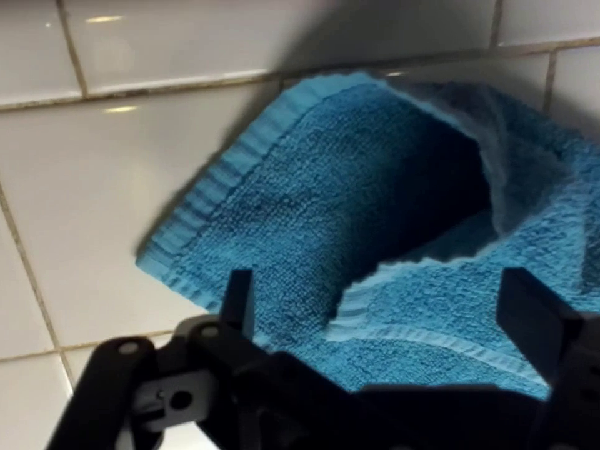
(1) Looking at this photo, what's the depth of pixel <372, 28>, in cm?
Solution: 17.0cm
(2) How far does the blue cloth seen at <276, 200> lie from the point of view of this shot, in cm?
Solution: 19.0cm
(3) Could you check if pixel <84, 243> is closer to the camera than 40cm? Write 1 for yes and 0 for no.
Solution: 1
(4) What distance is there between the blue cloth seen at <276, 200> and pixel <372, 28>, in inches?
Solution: 2.9in
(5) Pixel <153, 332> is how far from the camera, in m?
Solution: 0.209m
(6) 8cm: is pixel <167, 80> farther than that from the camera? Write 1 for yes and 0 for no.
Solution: 1
